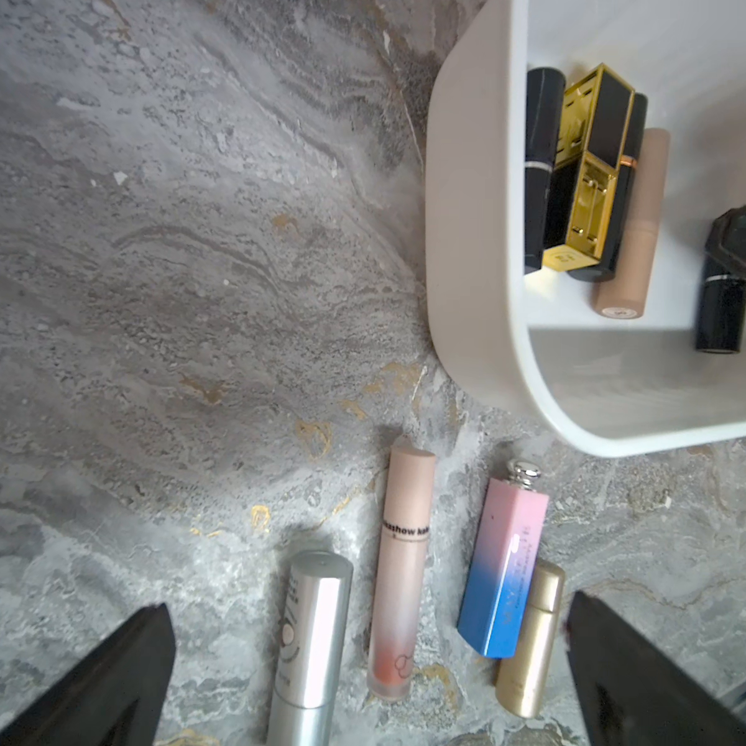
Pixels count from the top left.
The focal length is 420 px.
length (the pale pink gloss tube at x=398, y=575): 9.3 centimeters
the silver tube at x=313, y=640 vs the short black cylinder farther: The short black cylinder
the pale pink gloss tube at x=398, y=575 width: 1.8 centimeters
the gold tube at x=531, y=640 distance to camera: 19.2 centimeters
